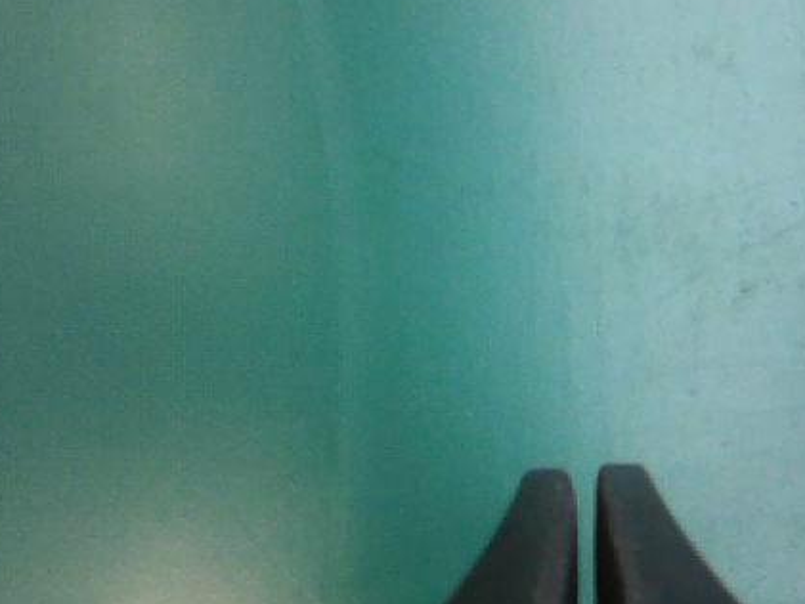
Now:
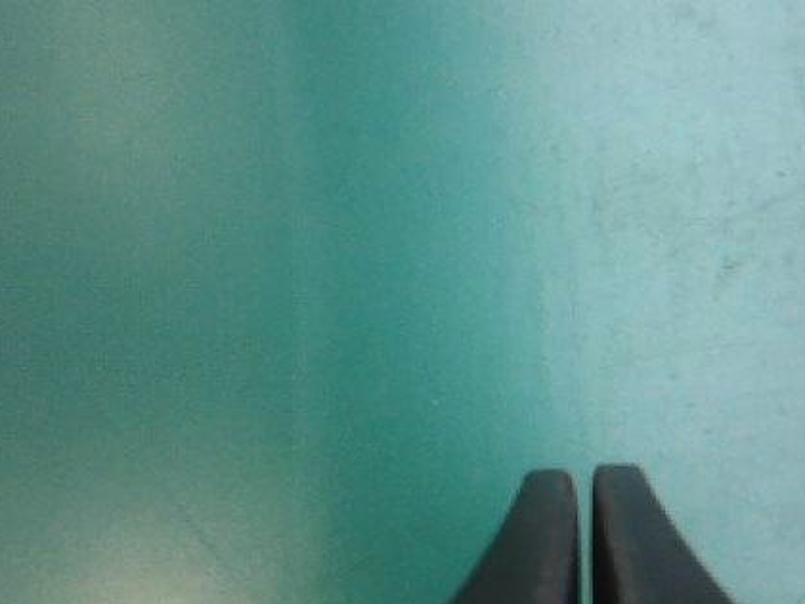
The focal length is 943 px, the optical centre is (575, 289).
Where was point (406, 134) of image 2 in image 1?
[444, 162]
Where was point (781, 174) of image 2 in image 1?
[795, 203]
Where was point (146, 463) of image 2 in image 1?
[199, 465]
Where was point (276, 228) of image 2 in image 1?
[323, 248]
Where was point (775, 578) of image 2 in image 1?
[787, 583]
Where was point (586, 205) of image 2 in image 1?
[611, 230]
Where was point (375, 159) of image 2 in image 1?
[416, 185]
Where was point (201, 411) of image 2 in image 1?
[251, 417]
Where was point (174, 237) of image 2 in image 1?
[229, 256]
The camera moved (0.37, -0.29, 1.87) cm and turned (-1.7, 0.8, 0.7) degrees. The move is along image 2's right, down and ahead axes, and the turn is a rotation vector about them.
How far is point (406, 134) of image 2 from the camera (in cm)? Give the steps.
Match in image 1: (444, 162)
Lens distortion: small
Without the rotation = (444, 162) rotated by (1.7, -0.8, -0.7) degrees = (428, 135)
Shift in x = 428 - 406 = 22 px
Pixels from centre = 428 - 575 = -147 px
Depth = (focal length × move right - pixels from centre × move ahead) / shift = (943 × 0.37 - (-147) × 1.87) / 22 = (348.91 - (-274.89)) / 22 = 623.8 / 22 = 28.4 cm
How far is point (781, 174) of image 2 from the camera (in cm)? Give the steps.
Match in image 1: (795, 203)
Lens distortion: small
Without the rotation = (795, 203) rotated by (1.7, -0.8, -0.7) degrees = (781, 172)
Shift in y = 172 - 174 = -2 px, too small to triangulate
Depth by eye ≈ 29.0 cm
